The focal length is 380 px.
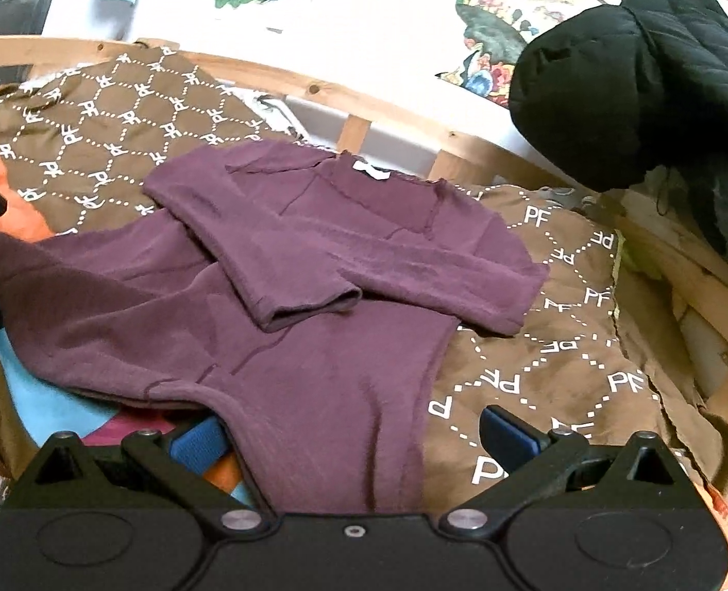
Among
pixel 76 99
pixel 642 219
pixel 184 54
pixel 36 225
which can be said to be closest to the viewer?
pixel 36 225

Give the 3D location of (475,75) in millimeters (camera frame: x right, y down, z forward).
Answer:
(229, -455, 676)

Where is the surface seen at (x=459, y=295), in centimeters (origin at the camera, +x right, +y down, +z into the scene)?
(8.9, 0.0, 35.2)

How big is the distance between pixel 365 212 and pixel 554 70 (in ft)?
1.07

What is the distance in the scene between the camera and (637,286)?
0.41 meters

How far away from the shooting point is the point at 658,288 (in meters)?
0.41

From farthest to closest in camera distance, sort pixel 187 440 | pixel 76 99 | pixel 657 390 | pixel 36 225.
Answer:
pixel 76 99
pixel 36 225
pixel 657 390
pixel 187 440

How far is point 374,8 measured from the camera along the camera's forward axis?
0.65m

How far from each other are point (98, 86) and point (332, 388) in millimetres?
591

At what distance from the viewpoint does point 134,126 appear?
17.90 inches

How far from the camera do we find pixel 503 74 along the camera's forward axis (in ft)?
2.18

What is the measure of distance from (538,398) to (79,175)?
532 millimetres

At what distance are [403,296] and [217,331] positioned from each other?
172 millimetres

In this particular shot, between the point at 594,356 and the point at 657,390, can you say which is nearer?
the point at 657,390

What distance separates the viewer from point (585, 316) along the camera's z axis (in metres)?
0.37

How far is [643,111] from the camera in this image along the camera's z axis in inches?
13.44

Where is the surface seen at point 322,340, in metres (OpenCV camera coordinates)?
(-0.028, 0.030, 0.258)

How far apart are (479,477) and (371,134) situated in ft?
2.23

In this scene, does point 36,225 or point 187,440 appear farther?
point 36,225

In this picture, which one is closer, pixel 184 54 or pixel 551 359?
pixel 551 359

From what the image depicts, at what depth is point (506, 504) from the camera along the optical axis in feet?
0.19

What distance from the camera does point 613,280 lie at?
1.374 ft

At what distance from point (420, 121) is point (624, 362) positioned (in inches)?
22.82
